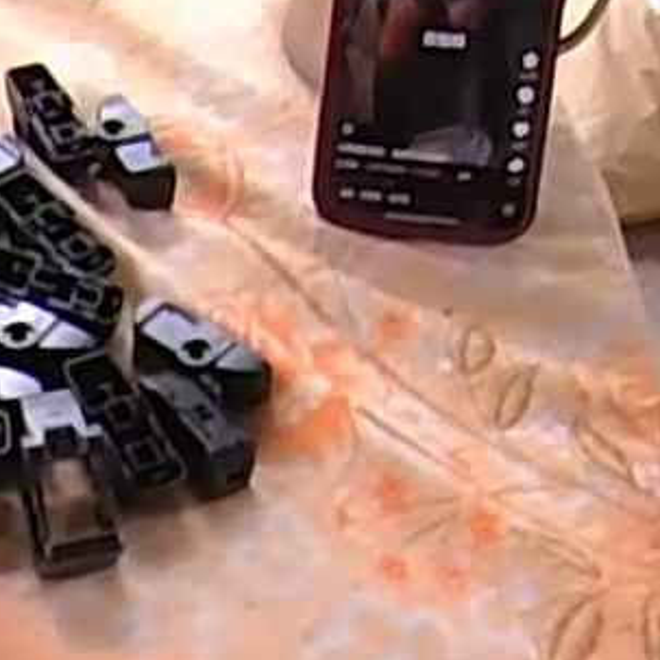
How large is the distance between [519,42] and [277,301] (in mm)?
116

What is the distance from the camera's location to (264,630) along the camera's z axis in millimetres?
358

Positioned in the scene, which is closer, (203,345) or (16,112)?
(203,345)

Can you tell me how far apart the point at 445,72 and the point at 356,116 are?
32 mm

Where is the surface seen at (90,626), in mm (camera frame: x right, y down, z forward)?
(-62, 76, 352)

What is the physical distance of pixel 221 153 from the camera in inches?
18.61

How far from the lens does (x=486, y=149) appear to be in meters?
0.457

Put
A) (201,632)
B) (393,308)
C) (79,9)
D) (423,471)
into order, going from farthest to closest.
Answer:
(79,9)
(393,308)
(423,471)
(201,632)

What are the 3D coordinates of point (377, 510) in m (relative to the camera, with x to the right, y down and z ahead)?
(0.013, 0.051, 0.389)

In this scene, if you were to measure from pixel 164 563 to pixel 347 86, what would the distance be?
0.173 m

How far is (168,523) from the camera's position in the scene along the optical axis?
378 millimetres

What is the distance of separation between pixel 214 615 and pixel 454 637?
63mm

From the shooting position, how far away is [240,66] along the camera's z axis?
512mm

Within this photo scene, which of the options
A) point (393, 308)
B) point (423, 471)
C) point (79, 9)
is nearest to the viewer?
point (423, 471)

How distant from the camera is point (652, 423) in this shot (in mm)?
423

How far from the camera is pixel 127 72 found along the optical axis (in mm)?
505

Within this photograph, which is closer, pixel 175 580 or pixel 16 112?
pixel 175 580

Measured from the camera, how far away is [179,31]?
0.535 metres

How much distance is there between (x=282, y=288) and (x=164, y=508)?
3.59 inches

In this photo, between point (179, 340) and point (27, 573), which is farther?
point (179, 340)

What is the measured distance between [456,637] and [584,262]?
0.506 ft

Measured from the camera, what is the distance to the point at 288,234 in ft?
1.503

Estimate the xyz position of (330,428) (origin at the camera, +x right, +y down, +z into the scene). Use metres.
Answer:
(0.000, 0.028, 0.400)
